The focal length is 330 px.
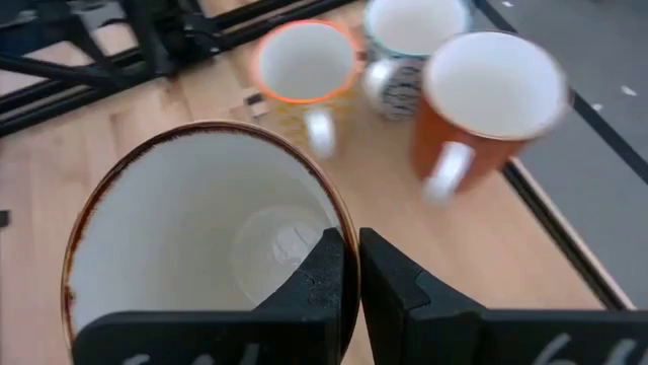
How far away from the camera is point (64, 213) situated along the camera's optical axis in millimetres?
508

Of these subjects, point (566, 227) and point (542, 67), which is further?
point (566, 227)

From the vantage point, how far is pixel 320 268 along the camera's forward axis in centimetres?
7.7

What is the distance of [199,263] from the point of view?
5.63 inches

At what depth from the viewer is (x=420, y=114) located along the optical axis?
251 millimetres

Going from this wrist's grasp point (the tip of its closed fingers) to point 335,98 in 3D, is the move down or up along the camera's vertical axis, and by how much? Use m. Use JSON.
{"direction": "up", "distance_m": 0.083}

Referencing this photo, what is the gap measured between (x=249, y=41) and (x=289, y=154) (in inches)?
23.29

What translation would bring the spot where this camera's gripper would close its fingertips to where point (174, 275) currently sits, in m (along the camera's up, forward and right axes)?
(-0.019, 0.027, -0.071)

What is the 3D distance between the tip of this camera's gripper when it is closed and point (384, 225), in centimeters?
20.8

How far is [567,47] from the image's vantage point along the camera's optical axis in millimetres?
1588

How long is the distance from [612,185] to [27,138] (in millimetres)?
1831

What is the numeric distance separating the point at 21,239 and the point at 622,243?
68.27 inches

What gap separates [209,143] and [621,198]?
5.526ft

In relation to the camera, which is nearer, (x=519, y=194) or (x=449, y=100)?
(x=449, y=100)

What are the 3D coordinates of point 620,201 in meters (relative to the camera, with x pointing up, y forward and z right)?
(-0.065, 1.277, 1.168)

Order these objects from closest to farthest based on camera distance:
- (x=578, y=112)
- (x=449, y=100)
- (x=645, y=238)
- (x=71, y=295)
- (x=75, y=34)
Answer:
(x=71, y=295)
(x=449, y=100)
(x=75, y=34)
(x=645, y=238)
(x=578, y=112)

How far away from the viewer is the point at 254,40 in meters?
0.627

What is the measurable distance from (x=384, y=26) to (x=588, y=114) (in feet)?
5.345

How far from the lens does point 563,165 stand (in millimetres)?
1353

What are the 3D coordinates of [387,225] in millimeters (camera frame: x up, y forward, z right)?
(-38, 310, 62)

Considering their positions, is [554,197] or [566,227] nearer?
[566,227]

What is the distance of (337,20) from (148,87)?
1.227 ft

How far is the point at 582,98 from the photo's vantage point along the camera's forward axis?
147.0 centimetres

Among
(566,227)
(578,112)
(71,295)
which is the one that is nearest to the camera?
(71,295)

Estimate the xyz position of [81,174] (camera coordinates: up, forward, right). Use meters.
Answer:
(0.016, 0.535, -0.393)

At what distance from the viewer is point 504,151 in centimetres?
22.1

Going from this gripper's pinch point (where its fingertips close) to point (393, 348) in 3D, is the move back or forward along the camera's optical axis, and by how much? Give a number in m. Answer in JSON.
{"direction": "back", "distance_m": 0.039}
